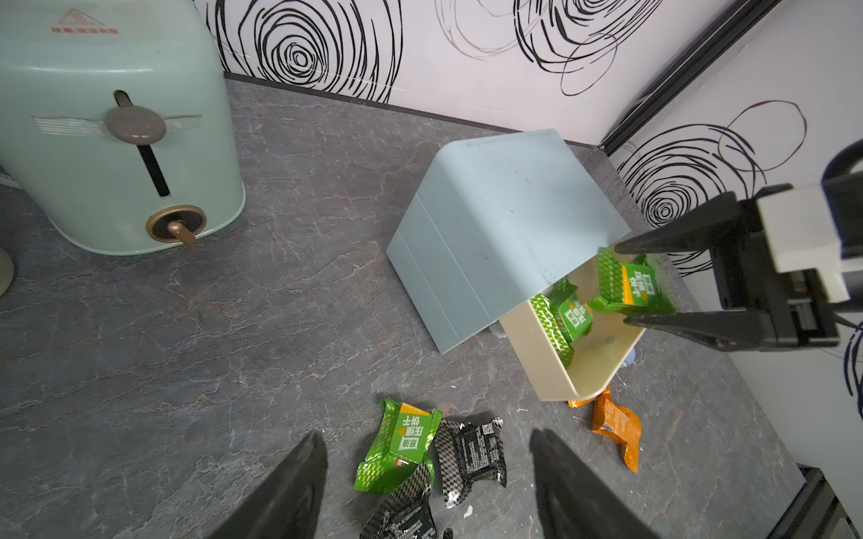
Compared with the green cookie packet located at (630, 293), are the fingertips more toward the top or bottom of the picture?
bottom
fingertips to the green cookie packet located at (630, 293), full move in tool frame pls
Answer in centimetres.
right 16.0 cm; down 3.4 cm; forward 14.4 cm
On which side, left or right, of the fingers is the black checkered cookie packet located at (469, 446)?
right
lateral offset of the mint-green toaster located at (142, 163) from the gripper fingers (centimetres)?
left 18.3 cm
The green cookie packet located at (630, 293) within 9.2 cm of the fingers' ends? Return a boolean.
false
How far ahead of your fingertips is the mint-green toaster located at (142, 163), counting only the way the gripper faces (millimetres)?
139 mm
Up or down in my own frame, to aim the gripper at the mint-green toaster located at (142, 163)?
up
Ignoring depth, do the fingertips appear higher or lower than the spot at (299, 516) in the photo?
higher
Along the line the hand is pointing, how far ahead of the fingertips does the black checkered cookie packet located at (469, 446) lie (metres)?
0.126 m
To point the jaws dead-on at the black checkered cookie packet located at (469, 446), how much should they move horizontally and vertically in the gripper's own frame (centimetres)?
right 3.9 cm; down 18.4 cm
